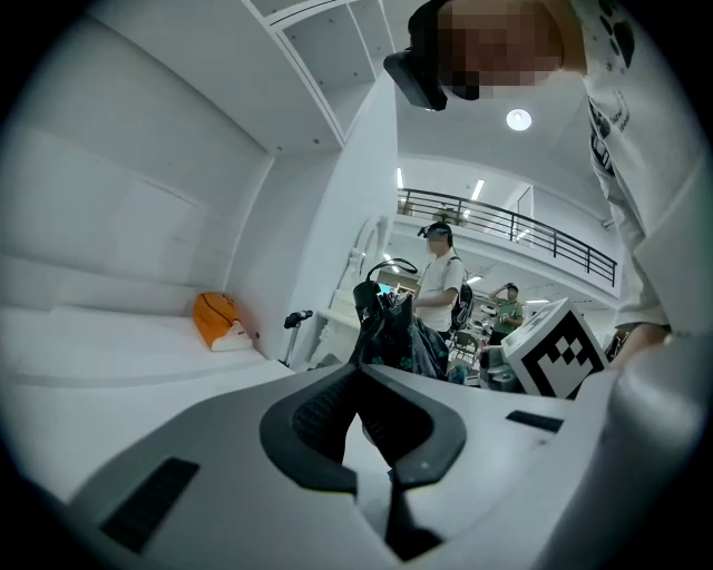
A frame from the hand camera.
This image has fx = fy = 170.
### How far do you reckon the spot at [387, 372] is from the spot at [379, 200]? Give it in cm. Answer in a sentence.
The 3D distance between the spot at [387, 372] and the spot at [379, 200] comes to 152.0 centimetres.

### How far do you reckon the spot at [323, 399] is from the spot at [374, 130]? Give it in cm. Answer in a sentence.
The 3D distance between the spot at [323, 399] and the spot at [374, 130] comes to 134.4 centimetres.

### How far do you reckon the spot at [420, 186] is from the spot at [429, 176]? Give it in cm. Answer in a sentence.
The 3D distance between the spot at [420, 186] and the spot at [429, 176] comes to 37.4 centimetres.

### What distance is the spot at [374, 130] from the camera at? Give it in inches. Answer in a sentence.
In this image, the depth of the spot at [374, 130] is roughly 34.6 inches.

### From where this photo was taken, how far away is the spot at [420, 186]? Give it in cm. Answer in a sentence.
The spot at [420, 186] appears at a camera distance of 422.8 centimetres.

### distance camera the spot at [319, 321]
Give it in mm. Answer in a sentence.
In camera coordinates, the spot at [319, 321] has a depth of 1007 millimetres.

